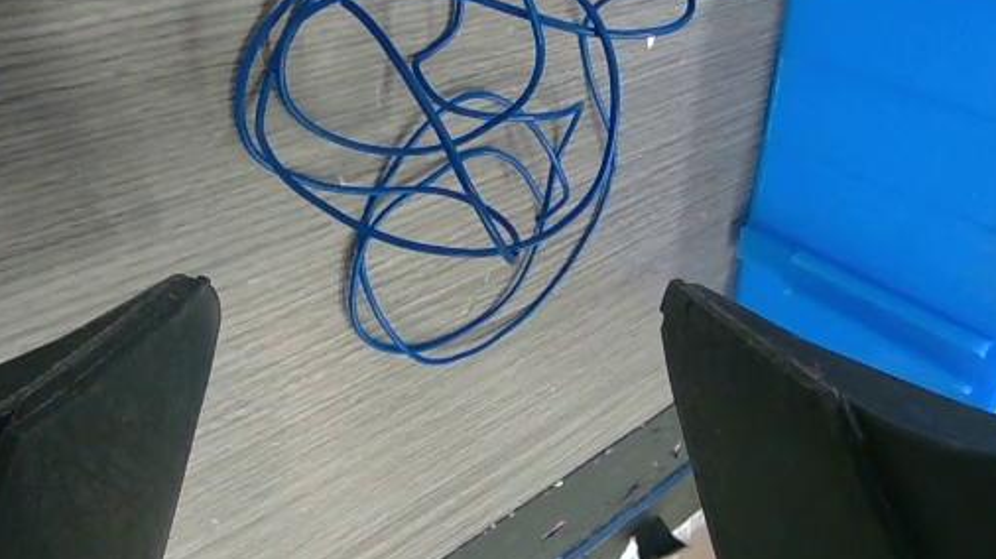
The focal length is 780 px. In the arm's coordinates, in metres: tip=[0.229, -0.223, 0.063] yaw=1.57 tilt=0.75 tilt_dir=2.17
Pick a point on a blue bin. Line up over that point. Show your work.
Blue bin: at (914, 231)
Where the gripper would land: (315, 200)
Offset right in the image ~ 0.199 m
Offset up in the image ~ -0.050 m
Image right, in the arm's axes = (cos(yaw), sin(yaw)) = (cos(1.57), sin(1.57)) = (0.001, 1.000)
Image up, in the arm's axes = (-sin(yaw), cos(yaw)) = (-1.000, 0.001)
Move = offset right * image right + offset up * image up = 0.199 * (0.001, 1.000) + (-0.050) * (-1.000, 0.001) = (0.050, 0.199) m
Goal = tip + move = (0.229, -0.223) + (0.050, 0.199) = (0.279, -0.024) m
Length of the move = sqrt(0.050**2 + 0.199**2) = 0.205 m
Lined up before the move (within 0.02 m)? 0.205 >= 0.02, so no
